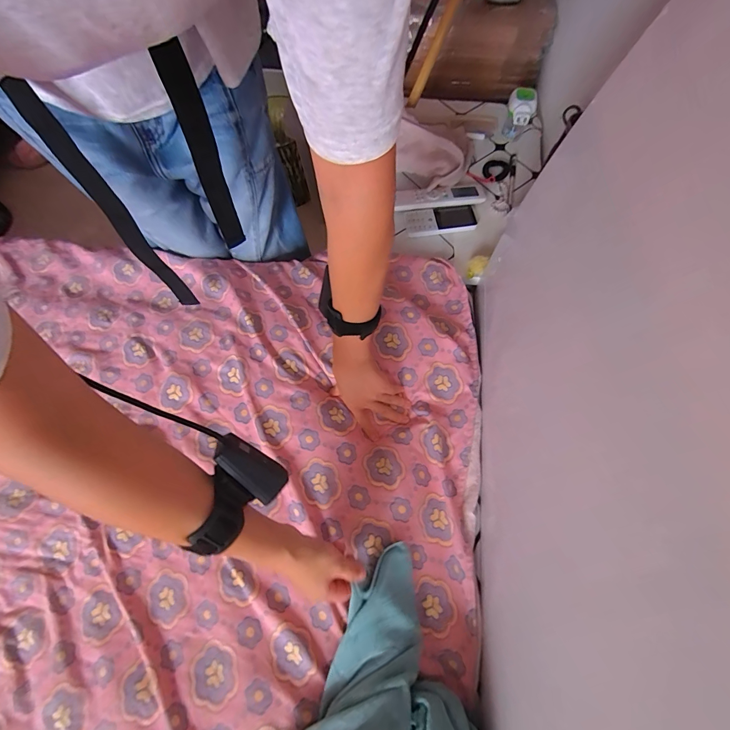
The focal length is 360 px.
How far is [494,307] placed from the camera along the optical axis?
24.26 inches

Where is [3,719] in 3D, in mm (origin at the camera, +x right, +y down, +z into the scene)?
(-425, 417, 418)

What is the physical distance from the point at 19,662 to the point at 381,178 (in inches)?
27.43

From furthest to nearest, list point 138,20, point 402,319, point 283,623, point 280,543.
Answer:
point 402,319, point 283,623, point 280,543, point 138,20

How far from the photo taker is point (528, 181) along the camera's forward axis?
0.711m

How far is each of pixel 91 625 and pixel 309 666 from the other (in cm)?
28.6

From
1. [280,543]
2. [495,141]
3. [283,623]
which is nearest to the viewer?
[280,543]

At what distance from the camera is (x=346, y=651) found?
39.2cm

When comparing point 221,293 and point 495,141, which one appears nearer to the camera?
point 221,293

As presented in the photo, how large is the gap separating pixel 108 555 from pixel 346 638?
338 mm

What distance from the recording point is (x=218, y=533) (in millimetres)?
286

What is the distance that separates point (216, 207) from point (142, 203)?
13.1cm

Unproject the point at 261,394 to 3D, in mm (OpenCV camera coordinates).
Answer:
(-157, 44, 541)

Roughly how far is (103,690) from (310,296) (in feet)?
1.934

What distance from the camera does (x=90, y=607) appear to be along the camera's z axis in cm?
46.0

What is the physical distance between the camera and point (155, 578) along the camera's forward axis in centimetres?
46.6

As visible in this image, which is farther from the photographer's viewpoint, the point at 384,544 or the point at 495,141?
the point at 495,141

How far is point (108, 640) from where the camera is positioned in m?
0.446

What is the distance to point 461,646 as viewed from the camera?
435 mm

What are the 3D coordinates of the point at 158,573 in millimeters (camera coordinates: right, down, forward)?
(-273, 274, 469)

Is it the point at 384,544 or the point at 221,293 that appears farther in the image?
the point at 221,293

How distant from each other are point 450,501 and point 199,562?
1.125 feet

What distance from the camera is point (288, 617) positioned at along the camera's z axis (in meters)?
0.441
